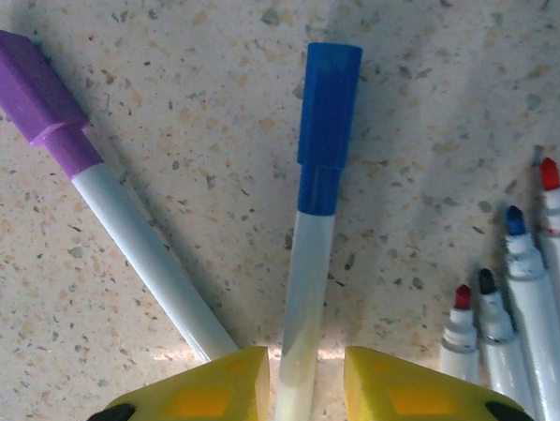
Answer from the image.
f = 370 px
Looking at the front of a transparency of this image, is the pen at (304, 308) on the right or left of the purple cap at (37, 94)? right
Is the pixel column number of the purple cap at (37, 94) higher than that of the image's centre column? no
